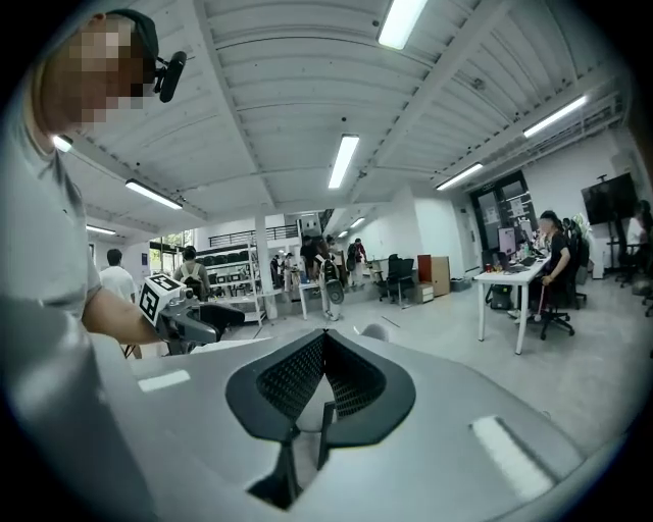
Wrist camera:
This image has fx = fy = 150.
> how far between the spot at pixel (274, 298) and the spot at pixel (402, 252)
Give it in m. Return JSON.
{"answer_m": 3.62}
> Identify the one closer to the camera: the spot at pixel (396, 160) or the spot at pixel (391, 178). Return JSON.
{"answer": "spot at pixel (396, 160)"}
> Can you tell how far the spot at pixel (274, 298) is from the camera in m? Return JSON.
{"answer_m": 3.80}
